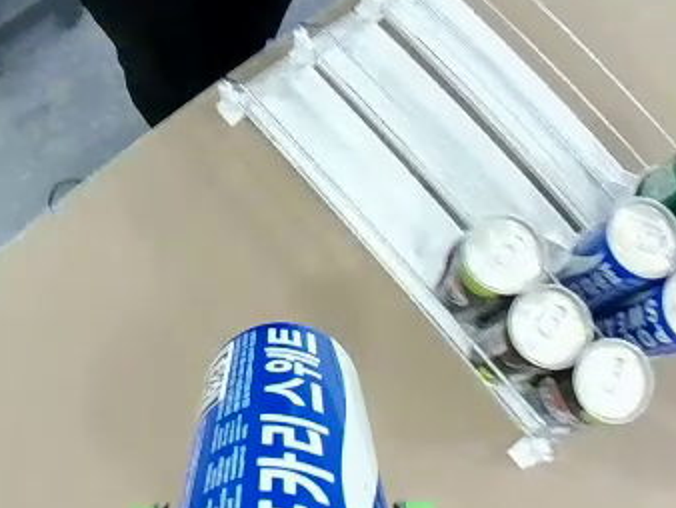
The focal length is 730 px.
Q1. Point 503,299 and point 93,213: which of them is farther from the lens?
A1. Point 93,213

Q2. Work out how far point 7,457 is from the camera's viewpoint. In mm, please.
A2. About 508 mm

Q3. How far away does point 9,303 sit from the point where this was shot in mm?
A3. About 540 mm

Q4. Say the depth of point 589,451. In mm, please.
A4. About 526 mm

